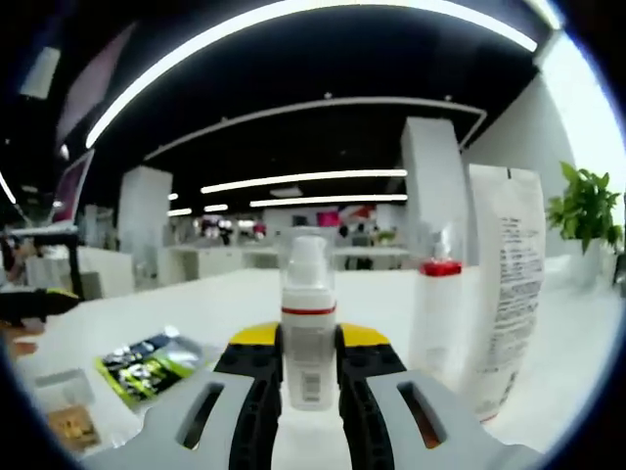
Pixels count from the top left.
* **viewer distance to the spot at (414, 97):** 1.99 m
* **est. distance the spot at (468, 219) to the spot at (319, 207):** 3.22 m
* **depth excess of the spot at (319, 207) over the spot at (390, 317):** 4.37 m
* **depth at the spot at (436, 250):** 0.15 m
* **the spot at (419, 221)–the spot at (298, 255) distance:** 2.58 m
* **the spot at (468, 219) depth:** 2.07 m
